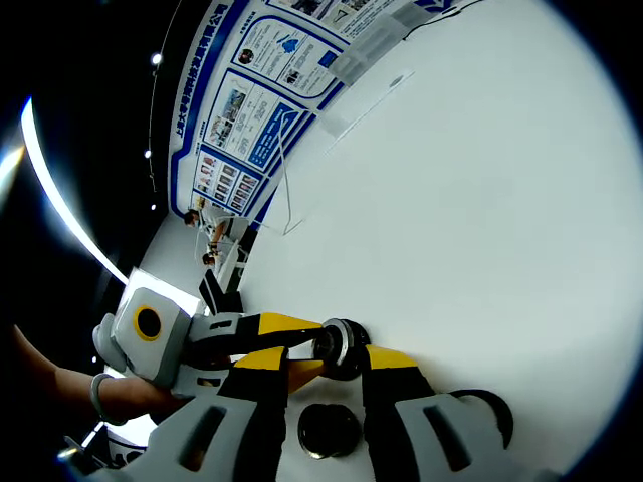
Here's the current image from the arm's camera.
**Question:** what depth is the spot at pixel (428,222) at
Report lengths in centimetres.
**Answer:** 13.1 centimetres

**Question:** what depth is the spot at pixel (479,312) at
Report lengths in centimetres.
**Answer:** 7.7 centimetres

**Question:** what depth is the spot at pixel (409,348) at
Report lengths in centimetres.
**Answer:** 10.1 centimetres

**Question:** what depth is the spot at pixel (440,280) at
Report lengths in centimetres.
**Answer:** 10.5 centimetres

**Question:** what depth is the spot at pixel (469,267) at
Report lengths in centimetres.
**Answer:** 9.2 centimetres

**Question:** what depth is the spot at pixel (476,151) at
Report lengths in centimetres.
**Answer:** 11.1 centimetres

